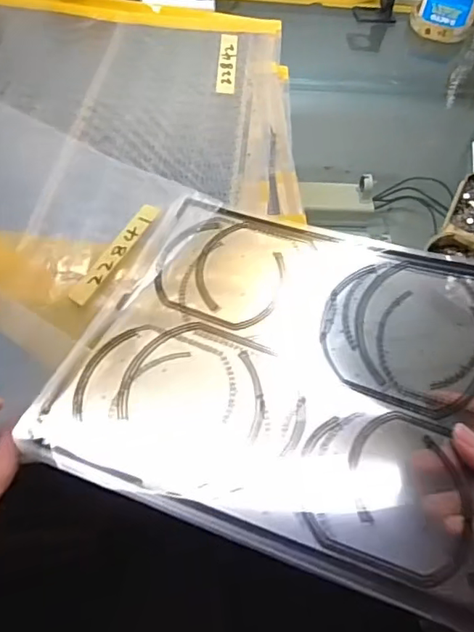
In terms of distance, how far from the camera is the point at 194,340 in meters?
0.40

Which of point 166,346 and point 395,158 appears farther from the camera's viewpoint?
point 395,158

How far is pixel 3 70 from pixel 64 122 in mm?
111

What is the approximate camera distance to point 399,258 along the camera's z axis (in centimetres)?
42.9

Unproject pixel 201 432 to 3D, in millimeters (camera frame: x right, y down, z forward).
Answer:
(-21, 67, 362)

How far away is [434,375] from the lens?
0.39 m

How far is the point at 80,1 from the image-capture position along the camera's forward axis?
2.154 ft

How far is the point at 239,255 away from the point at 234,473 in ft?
0.55

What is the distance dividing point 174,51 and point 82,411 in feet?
1.47

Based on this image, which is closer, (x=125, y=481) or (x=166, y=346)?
(x=125, y=481)

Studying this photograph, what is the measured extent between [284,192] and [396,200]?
309mm

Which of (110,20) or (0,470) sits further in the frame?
(110,20)

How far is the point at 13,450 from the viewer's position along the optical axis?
353mm

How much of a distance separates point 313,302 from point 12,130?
0.34 meters

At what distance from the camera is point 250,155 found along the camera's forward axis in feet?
1.74

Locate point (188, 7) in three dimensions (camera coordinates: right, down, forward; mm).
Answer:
(-66, -411, 670)

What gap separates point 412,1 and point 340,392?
0.65 meters

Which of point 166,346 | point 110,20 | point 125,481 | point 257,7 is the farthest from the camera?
point 257,7

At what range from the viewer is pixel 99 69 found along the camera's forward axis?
0.58 meters

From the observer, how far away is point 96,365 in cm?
38.2

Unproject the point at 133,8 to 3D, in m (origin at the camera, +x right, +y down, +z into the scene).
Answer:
(-0.137, -0.401, 0.659)

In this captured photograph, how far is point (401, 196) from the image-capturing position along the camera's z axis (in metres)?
0.76

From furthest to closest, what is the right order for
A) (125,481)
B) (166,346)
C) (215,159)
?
(215,159)
(166,346)
(125,481)
